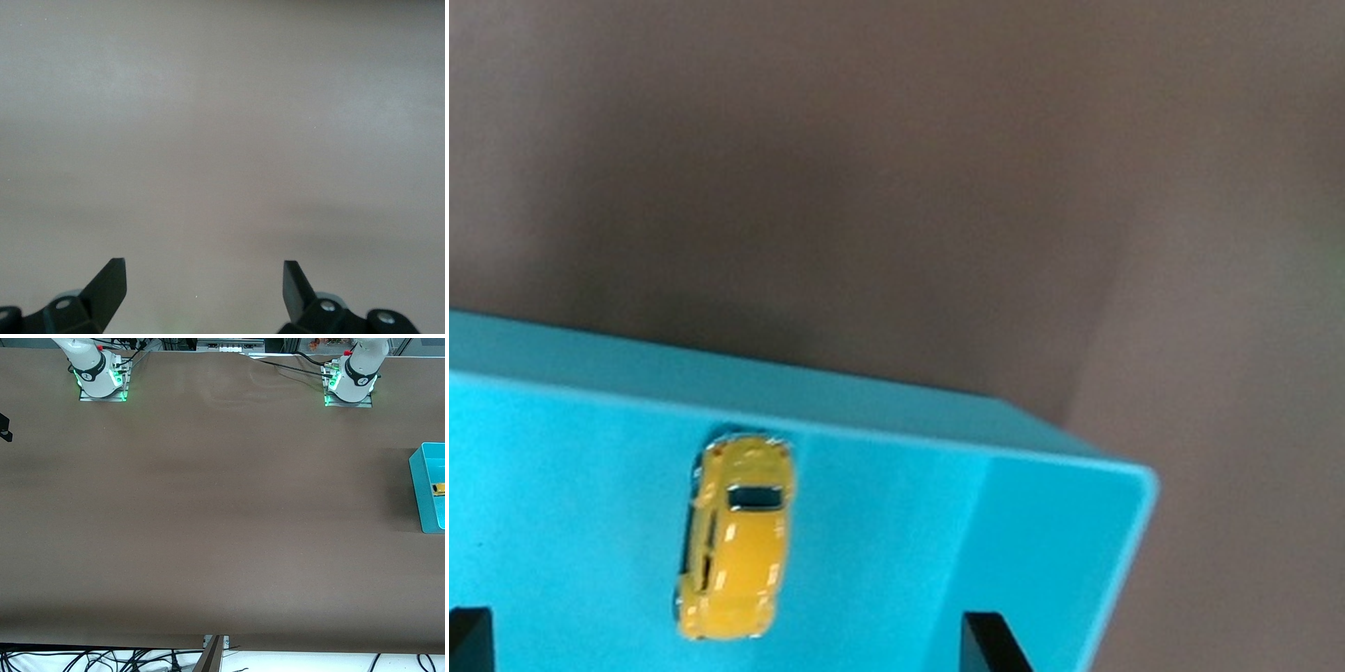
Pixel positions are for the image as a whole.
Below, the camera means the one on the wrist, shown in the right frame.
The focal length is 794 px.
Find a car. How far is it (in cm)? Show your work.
Location: (735, 534)
Edges: (689, 529), (786, 545)
Size in pixels = √((786 - 689)² + (545 - 529)²) = 98 px
Real size ≈ 4.5 cm
Depth = focal length · real size / size in pixels = 794 · 4.5 / 98 = 36.5 cm
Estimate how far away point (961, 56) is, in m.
0.357
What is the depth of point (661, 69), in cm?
32.0
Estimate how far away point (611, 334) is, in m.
0.343
